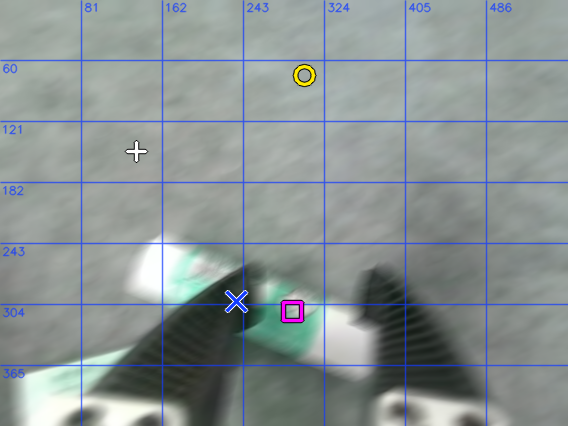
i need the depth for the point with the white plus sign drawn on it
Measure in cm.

around 16.1 centimeters

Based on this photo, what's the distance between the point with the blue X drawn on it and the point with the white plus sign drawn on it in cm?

around 8.3 centimeters

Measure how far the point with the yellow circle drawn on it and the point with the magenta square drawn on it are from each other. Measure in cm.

around 11.4 centimeters

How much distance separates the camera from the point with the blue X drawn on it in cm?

around 11.5 centimeters

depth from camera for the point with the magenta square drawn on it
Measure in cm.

around 12.9 centimeters

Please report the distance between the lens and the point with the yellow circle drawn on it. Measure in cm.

around 18.9 centimeters

